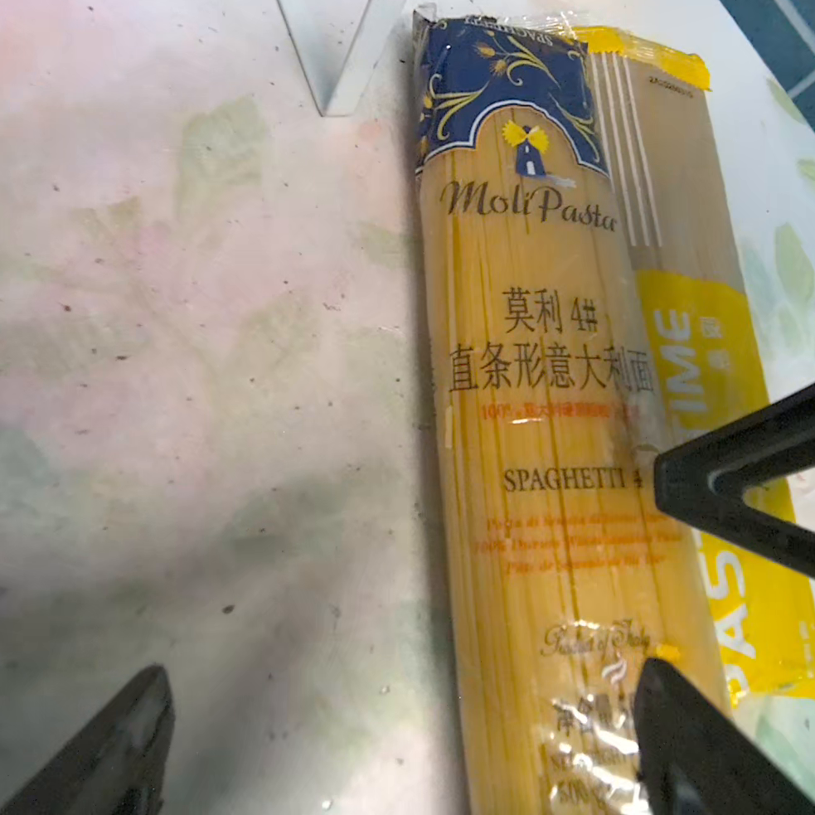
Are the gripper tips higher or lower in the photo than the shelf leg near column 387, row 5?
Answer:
lower
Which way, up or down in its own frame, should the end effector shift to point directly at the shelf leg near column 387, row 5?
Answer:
up
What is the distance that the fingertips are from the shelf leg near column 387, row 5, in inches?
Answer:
6.9
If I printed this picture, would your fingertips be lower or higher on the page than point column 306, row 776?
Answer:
higher
